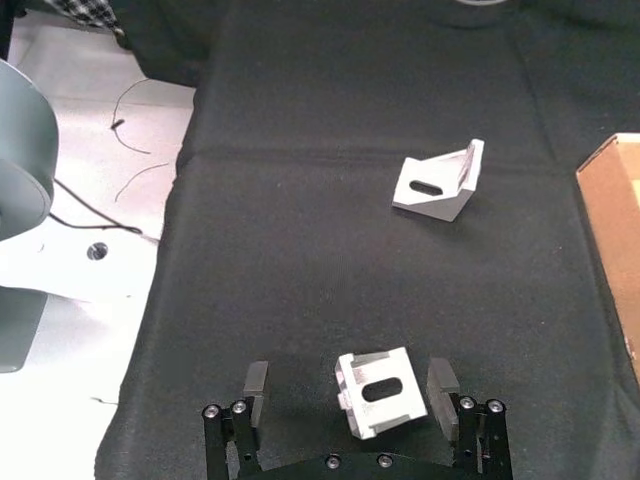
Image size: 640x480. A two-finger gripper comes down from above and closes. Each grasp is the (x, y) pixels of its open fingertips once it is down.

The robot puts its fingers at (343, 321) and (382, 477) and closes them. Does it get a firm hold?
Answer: Yes

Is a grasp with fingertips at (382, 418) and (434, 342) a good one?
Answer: No

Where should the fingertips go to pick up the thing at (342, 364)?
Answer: [[349, 321], [406, 463]]

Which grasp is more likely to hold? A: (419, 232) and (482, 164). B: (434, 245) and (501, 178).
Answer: A

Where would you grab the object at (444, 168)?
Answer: [[395, 171], [497, 201]]

